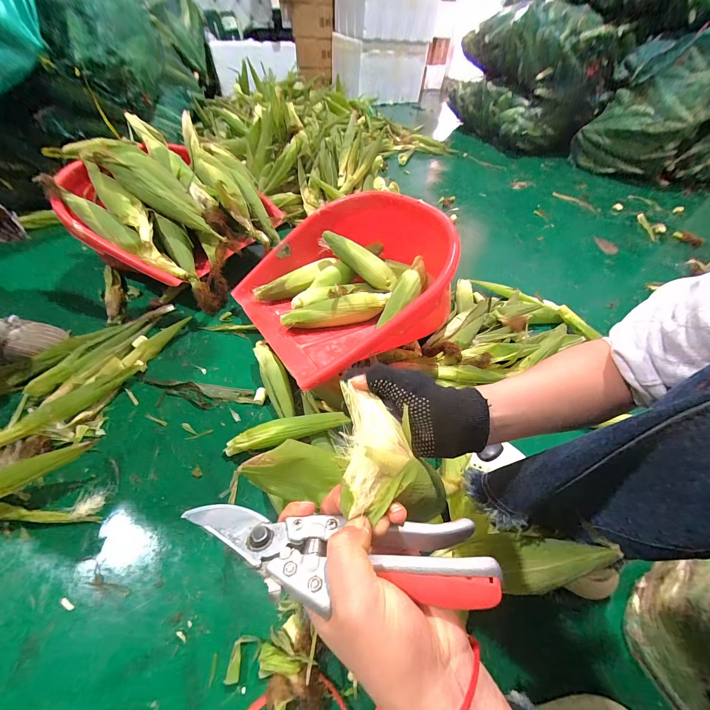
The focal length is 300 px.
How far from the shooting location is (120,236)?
0.694 m

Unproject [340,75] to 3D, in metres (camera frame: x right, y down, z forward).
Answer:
(-0.087, -1.653, 1.761)

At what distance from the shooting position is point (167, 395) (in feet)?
2.018

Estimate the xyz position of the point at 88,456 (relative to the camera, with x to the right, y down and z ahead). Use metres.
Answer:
(-0.471, 0.180, 0.528)

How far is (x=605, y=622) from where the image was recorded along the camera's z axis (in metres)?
0.419

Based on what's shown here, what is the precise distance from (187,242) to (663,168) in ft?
7.356

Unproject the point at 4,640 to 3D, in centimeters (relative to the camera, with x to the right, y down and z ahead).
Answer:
(-44.5, 36.2, 37.8)

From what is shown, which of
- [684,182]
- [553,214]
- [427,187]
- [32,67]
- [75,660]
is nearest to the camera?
[75,660]

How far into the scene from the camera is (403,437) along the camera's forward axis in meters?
0.244

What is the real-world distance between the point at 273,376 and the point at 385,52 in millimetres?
2594

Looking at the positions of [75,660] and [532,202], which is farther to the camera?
[532,202]

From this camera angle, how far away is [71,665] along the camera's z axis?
1.211 feet

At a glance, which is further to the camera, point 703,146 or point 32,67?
point 703,146

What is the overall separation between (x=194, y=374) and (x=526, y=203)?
145.4cm

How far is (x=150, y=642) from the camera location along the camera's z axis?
15.13 inches

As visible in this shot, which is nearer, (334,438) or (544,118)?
(334,438)

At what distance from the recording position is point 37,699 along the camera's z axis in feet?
1.151

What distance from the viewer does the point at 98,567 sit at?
43.0 cm

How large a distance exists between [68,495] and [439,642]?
0.613 m

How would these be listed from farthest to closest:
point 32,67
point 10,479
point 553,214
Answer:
1. point 553,214
2. point 32,67
3. point 10,479

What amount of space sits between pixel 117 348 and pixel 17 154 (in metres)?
0.962

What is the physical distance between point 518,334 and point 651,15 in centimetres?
196.7

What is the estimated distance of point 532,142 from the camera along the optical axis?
1709 millimetres
